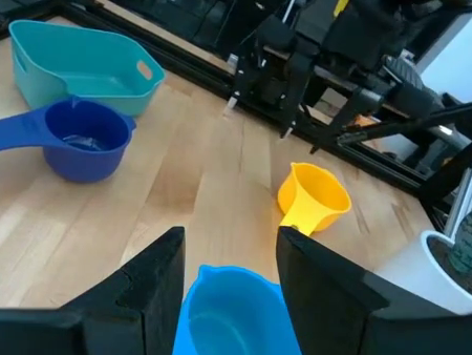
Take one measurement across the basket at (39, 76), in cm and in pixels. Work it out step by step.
Actual size ≈ 16.1 cm
Edge pixels: (13, 63), (164, 75)
Size in pixels = √((164 − 13)² + (75 − 63)²) = 151 px
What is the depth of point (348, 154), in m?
0.60
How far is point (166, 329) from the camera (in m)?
0.08
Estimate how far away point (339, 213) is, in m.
0.37
